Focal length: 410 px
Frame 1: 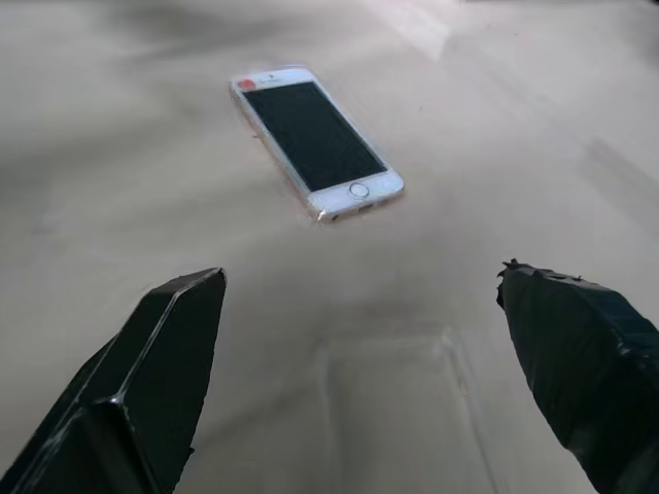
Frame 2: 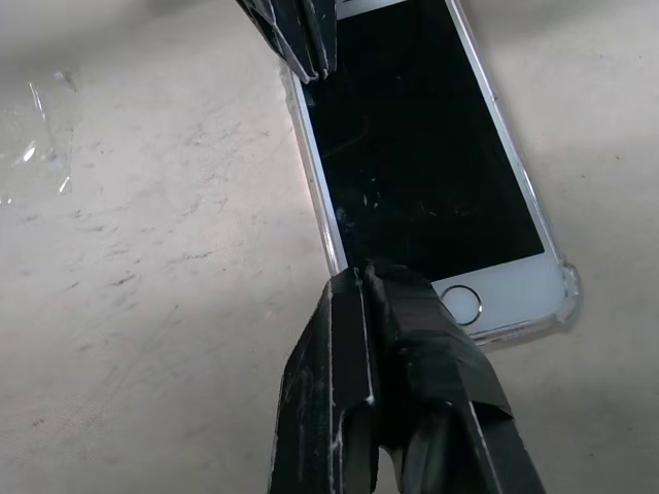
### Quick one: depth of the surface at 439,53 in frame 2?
Close to 12 cm.

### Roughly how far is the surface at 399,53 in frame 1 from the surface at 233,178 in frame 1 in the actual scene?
18 cm or so.

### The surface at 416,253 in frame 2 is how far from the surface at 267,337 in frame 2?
Approximately 4 cm.

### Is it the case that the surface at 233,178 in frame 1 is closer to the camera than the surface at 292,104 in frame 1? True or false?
true

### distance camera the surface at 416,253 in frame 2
10 cm, roughly.

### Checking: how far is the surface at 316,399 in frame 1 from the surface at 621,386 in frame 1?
About 10 cm.

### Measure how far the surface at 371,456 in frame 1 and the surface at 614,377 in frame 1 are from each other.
About 9 cm, straight-line.

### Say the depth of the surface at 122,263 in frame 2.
I'd estimate 11 cm.

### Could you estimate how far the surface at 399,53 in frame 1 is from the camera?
Its depth is about 31 cm.

